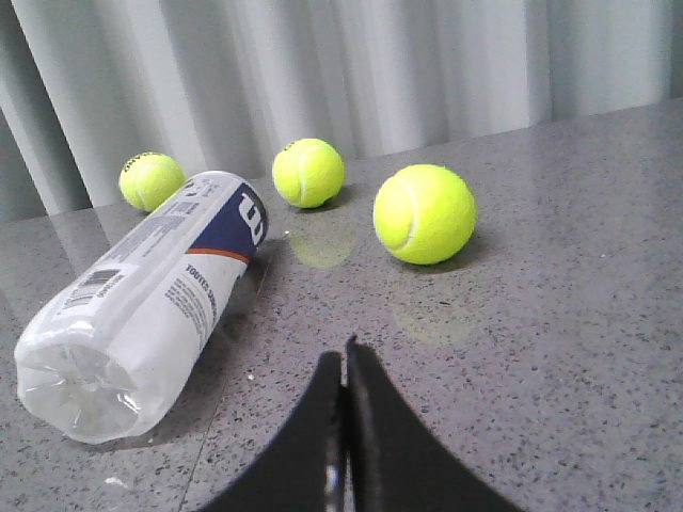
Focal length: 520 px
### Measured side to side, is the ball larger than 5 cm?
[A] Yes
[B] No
A

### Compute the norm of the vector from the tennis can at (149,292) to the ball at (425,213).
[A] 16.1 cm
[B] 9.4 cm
A

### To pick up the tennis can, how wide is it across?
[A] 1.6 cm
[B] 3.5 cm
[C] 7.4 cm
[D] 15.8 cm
C

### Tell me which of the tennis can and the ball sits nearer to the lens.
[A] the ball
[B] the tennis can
B

